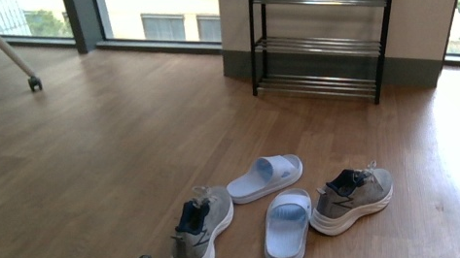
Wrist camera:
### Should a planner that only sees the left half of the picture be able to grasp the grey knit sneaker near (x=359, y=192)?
no

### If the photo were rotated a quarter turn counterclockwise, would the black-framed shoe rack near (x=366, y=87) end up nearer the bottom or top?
top

